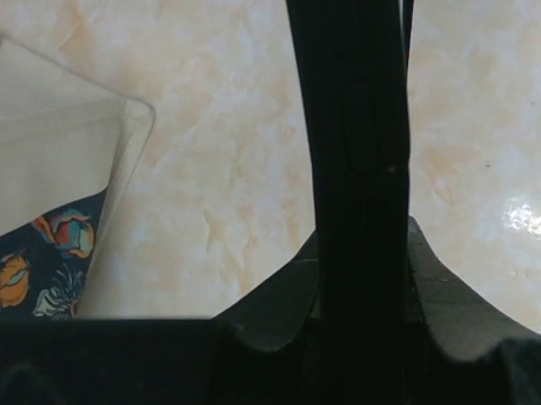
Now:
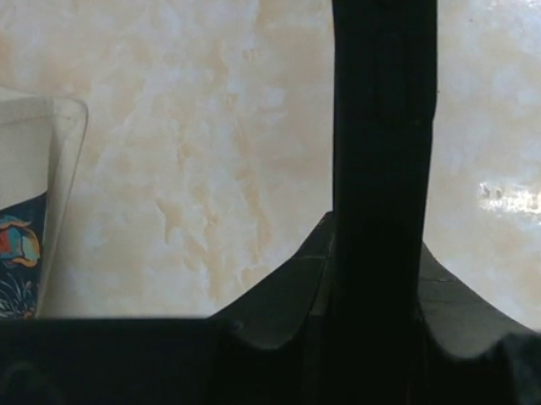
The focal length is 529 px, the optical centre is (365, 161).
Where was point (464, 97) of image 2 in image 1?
[512, 176]
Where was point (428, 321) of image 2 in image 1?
on the gripper
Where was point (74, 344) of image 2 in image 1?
on the gripper
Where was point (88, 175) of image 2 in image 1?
[146, 175]
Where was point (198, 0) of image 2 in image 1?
[274, 32]
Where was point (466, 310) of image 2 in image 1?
on the gripper
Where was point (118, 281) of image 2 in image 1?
[157, 278]
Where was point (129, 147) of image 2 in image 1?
[188, 157]
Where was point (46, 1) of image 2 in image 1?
[134, 5]
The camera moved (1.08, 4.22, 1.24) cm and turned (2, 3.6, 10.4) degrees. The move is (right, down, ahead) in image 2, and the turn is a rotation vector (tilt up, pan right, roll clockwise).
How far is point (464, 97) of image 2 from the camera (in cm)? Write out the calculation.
Same point in image 1: (512, 176)
Lens distortion: small
Corrected for the turn = (512, 176) rotated by (-2, -3.6, -10.4) degrees = (479, 171)
Disparity in y = 171 - 97 = 74 px
Pixels from centre = 171 - 161 = 10 px
Depth = (focal length · move down - pixels from centre · move ahead) / disparity = (529 · 4.22 - 10 · 1.24) / 74 = (2232.38 - 12.4) / 74 = 2219.98 / 74 = 30.0 cm
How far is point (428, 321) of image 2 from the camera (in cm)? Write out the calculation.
Same point in image 1: it moves with the camera, so can't triangulate
Depth by eye ≈ 7.7 cm
